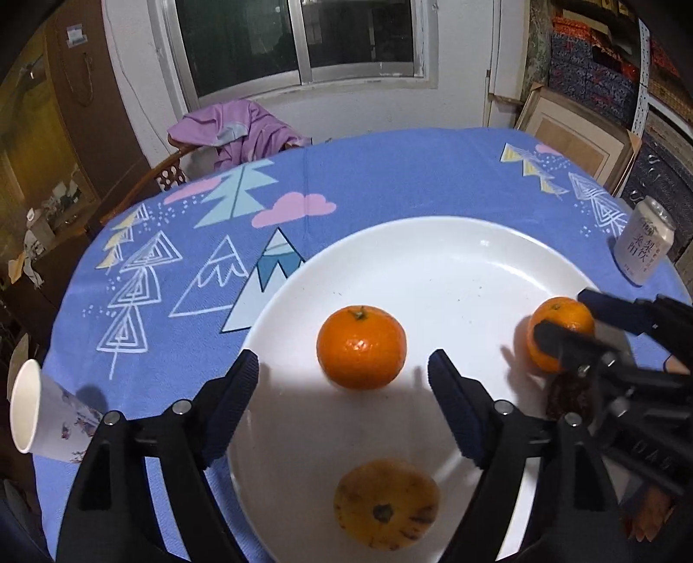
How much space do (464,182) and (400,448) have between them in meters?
0.282

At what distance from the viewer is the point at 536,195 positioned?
256 millimetres

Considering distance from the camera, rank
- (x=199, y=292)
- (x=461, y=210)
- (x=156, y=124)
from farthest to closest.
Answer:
(x=156, y=124), (x=461, y=210), (x=199, y=292)

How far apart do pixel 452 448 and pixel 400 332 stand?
0.239 feet

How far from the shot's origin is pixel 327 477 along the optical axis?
0.369 ft

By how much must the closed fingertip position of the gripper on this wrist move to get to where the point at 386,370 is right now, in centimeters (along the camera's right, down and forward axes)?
(2.1, 0.6, -1.0)

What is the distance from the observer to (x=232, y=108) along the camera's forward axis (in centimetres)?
67.5

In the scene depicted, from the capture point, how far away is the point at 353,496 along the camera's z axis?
8.2 centimetres

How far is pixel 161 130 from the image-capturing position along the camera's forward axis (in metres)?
0.828

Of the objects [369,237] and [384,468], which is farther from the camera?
[369,237]

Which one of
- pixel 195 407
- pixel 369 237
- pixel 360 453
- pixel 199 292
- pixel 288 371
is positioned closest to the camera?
pixel 195 407

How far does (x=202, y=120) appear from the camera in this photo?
26.80 inches

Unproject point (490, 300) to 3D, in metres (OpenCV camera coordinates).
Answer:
(0.106, 0.011, 0.169)

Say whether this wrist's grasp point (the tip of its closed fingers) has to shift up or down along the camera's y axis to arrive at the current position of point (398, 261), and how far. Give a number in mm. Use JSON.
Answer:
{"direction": "up", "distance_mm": 51}

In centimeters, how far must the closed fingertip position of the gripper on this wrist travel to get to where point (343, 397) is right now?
3.0

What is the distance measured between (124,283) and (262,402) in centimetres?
24.0

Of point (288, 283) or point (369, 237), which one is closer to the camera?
point (288, 283)

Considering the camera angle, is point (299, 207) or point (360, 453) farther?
point (299, 207)

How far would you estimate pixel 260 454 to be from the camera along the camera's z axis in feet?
0.356

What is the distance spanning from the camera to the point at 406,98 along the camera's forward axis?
96.4 cm

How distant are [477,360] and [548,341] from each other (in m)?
0.052

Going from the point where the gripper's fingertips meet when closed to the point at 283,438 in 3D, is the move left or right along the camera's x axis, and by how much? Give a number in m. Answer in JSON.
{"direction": "left", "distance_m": 0.031}

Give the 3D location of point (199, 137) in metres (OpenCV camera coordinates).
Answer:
(-0.480, -0.498, 0.701)

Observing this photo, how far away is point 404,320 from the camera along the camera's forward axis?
16.8 centimetres

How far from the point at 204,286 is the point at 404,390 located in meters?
0.183

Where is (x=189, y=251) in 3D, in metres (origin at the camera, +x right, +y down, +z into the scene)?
(-0.160, -0.036, 0.246)

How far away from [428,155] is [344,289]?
0.254 meters
